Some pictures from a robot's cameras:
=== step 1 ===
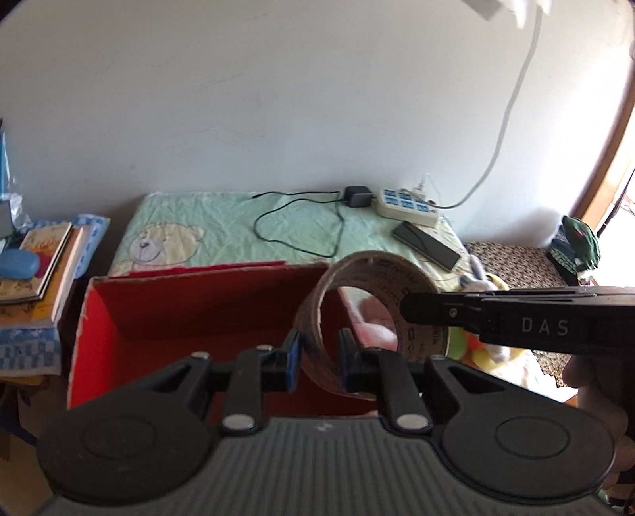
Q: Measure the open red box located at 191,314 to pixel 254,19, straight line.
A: roughly 62.7 cm
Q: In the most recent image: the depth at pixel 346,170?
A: Pixel 346,170 sits about 79.8 cm away.
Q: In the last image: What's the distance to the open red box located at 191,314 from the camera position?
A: I'd say 38.4 cm.
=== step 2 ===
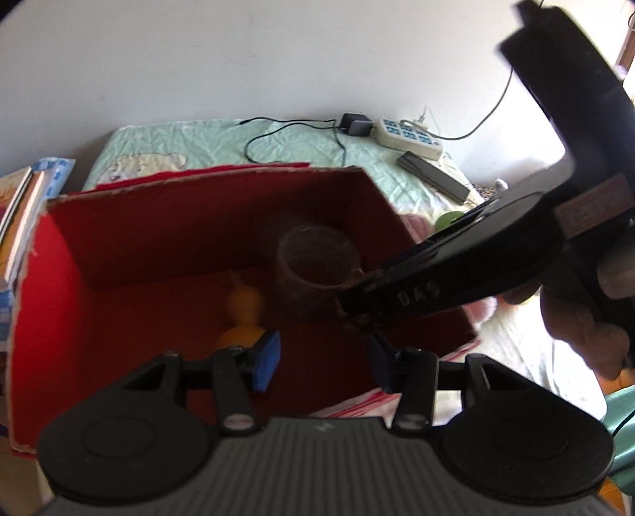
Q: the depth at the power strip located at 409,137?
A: 59.6 cm, roughly.
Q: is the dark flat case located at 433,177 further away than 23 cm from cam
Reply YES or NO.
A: YES
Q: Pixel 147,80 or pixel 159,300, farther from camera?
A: That's pixel 147,80.
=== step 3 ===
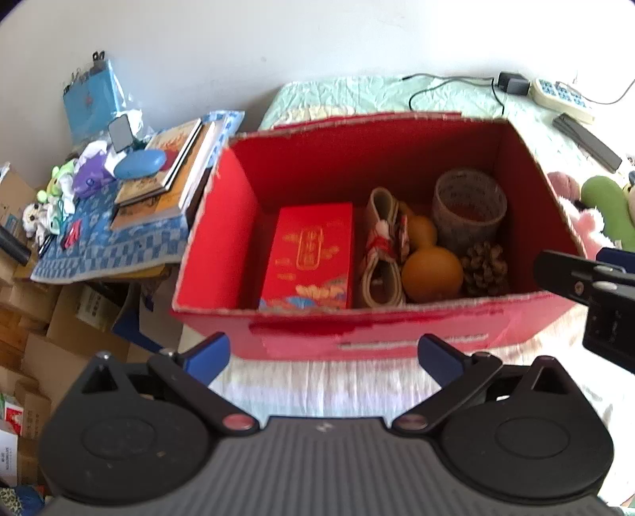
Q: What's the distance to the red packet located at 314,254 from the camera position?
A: I'd say 28.8 cm.
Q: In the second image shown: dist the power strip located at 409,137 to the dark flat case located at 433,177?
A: I get 12.0 cm.
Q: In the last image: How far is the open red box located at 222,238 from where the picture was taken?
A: Maybe 26.2 cm.
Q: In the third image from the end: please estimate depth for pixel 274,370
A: Roughly 9.8 cm from the viewpoint.
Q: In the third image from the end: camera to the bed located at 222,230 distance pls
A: Its depth is about 64.1 cm.
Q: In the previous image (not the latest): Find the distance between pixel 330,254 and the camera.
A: 30.1 cm.
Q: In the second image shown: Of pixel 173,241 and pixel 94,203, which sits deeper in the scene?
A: Pixel 173,241 is more distant.
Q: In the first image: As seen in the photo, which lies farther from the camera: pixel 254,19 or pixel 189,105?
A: Pixel 189,105 is further.
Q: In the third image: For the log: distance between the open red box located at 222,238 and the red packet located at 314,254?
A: Best guess: 8.8 cm.
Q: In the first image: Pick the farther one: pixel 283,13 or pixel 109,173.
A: Pixel 109,173 is farther.
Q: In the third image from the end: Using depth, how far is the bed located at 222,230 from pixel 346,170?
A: That's roughly 37.5 cm.
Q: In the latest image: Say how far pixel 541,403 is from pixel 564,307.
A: Roughly 16.4 cm.
